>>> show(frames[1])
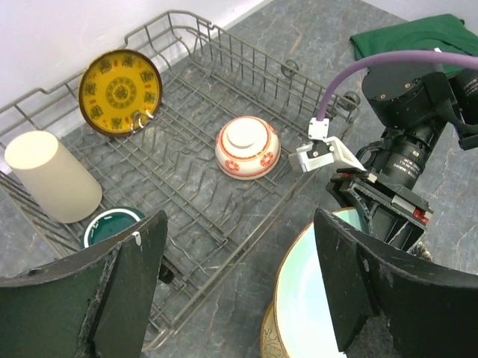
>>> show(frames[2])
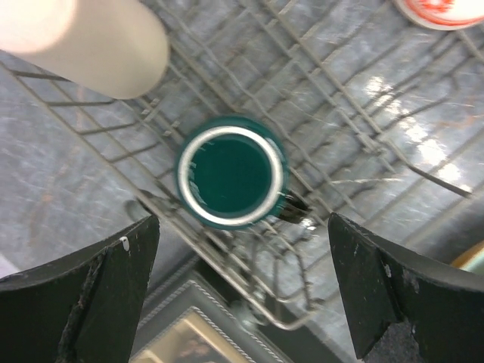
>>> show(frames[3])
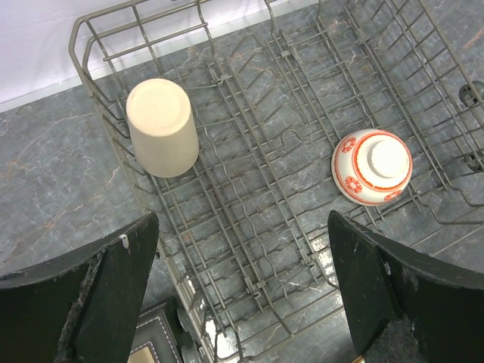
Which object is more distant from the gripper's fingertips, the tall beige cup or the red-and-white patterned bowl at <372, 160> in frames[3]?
The red-and-white patterned bowl.
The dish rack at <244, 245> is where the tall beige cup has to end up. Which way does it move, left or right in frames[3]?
Right.
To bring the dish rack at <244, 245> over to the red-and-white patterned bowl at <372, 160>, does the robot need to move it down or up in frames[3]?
Up.
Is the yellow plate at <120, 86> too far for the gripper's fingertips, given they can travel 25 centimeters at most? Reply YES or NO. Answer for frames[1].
YES.
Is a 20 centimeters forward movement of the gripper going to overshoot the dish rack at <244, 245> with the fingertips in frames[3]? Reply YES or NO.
YES.
